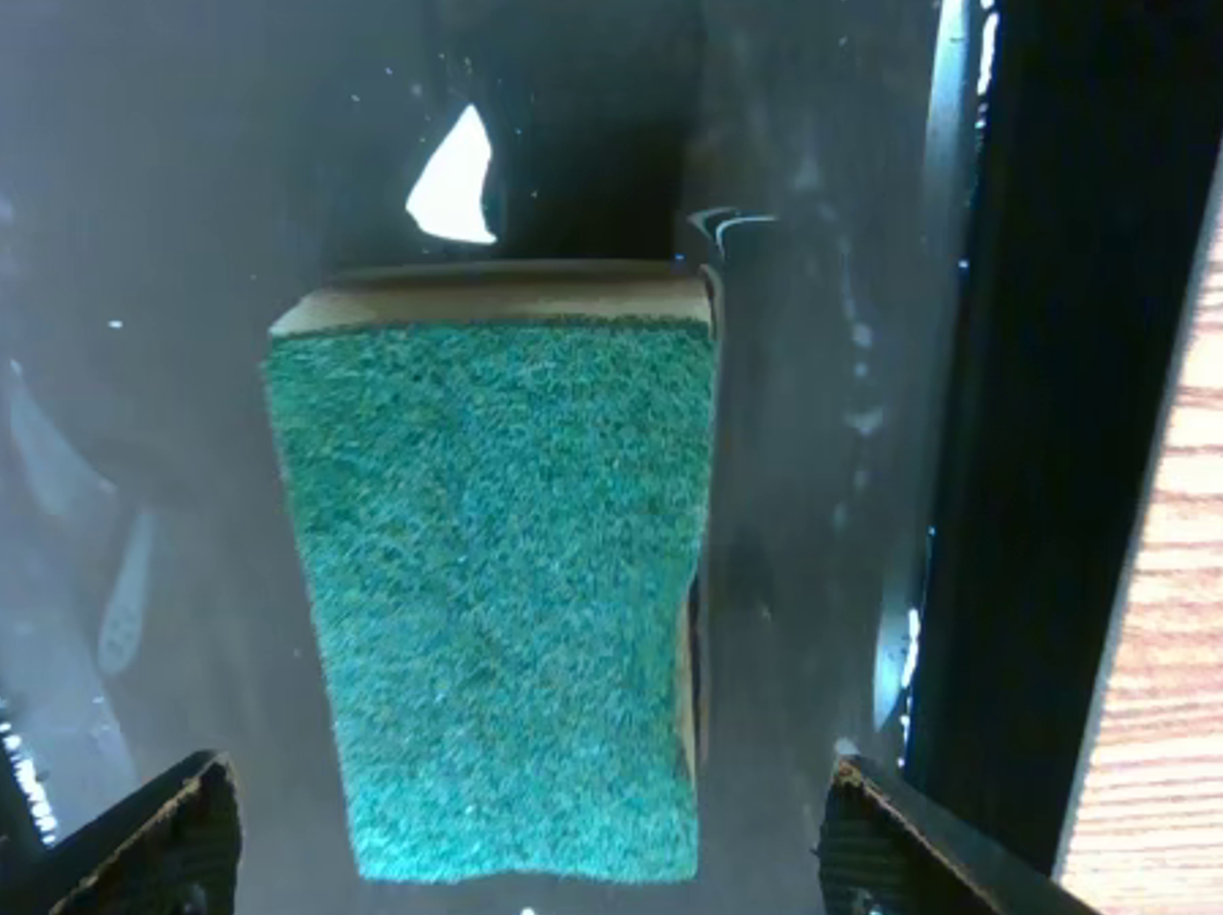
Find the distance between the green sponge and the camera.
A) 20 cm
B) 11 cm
B
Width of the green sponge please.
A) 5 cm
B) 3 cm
A
